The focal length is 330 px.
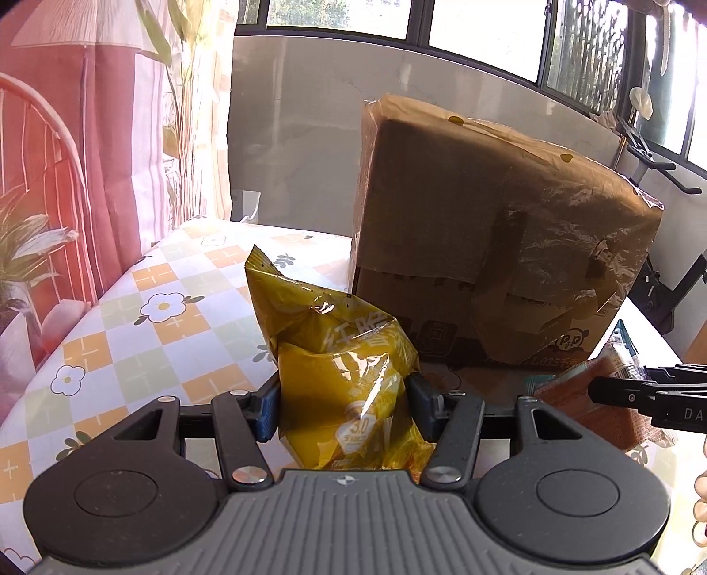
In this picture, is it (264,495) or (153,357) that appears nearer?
(264,495)

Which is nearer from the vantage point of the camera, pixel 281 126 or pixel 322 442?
pixel 322 442

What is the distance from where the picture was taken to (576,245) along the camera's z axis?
0.744 ft

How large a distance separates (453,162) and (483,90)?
4.758 feet

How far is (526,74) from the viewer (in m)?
1.255

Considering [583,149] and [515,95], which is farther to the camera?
[583,149]

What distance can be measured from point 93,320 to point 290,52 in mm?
1319

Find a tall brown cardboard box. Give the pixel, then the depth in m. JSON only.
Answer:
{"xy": [495, 247], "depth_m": 0.236}

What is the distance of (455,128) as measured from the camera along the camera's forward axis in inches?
7.50

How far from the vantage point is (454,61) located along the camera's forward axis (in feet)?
3.931

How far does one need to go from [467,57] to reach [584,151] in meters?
0.848

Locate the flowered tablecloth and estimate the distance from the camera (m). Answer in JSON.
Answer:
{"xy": [146, 323], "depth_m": 0.303}

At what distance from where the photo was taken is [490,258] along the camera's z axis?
9.52 inches

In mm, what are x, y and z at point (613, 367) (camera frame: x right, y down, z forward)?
(181, 46, 164)

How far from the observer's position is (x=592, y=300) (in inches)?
10.15

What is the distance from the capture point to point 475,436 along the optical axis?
2.88 inches

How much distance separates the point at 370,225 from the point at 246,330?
0.549 feet

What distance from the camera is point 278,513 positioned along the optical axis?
0.159 feet

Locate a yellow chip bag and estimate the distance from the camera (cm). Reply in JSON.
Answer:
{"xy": [340, 371], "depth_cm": 11.8}

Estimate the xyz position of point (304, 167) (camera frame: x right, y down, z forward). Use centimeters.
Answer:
(-18.4, -59.0, 138.2)
